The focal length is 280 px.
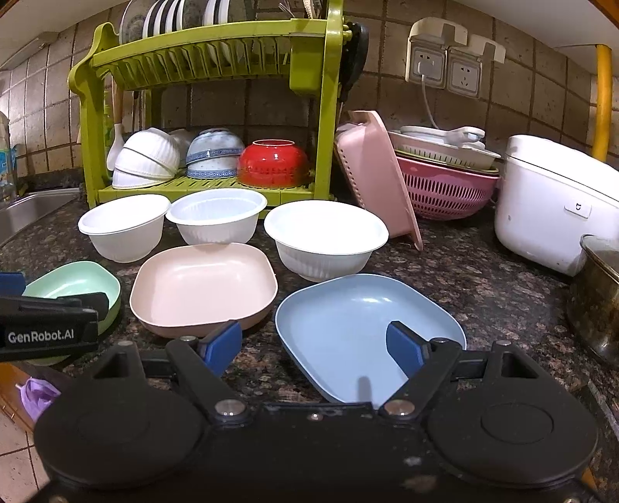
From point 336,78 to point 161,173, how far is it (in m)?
0.327

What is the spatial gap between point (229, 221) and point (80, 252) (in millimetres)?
261

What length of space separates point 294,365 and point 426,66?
68.7cm

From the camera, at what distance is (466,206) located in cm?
46.7

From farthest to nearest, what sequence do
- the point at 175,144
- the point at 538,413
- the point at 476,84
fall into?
the point at 476,84, the point at 175,144, the point at 538,413

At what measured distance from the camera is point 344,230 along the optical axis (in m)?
0.352

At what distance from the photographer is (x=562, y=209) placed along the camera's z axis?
306 millimetres

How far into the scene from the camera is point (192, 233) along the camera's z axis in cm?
30.7

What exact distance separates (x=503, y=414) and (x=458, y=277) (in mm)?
331

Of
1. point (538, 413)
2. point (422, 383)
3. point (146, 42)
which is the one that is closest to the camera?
point (538, 413)

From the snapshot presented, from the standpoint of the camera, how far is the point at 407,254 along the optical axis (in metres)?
0.391

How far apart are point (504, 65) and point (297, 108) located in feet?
1.922

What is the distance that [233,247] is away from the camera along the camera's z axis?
1.054 feet

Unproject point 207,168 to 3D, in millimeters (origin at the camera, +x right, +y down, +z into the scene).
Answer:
(-194, -152, 471)

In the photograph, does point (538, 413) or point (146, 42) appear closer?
point (538, 413)

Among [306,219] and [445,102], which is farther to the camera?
[445,102]

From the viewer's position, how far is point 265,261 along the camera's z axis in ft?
0.968

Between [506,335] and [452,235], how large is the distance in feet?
0.854

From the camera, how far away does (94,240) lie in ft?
0.871

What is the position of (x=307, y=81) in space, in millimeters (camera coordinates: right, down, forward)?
(-13, -245, 359)

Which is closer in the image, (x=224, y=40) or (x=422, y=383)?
(x=422, y=383)

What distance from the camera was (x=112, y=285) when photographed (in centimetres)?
23.8

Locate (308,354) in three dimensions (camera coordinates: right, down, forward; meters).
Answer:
(-0.007, 0.078, 0.217)
